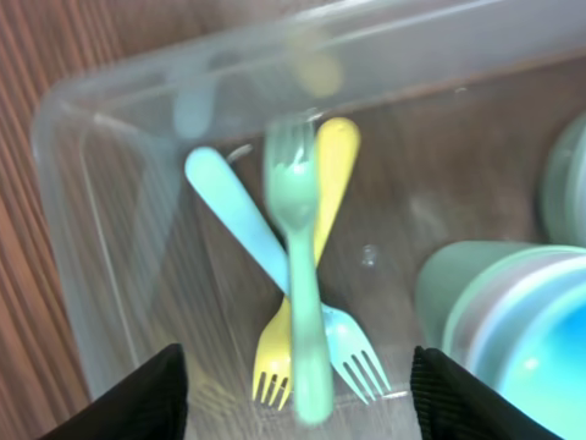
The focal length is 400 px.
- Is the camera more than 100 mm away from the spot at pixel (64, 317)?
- yes
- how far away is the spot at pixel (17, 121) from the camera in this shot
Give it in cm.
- roughly 22.1 cm
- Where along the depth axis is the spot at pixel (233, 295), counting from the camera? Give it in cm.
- roughly 22.2 cm
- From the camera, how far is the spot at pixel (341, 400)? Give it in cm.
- roughly 22.4 cm
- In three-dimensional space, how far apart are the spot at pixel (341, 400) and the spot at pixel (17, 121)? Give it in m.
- roughly 0.237 m
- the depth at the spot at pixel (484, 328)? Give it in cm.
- roughly 10.9 cm
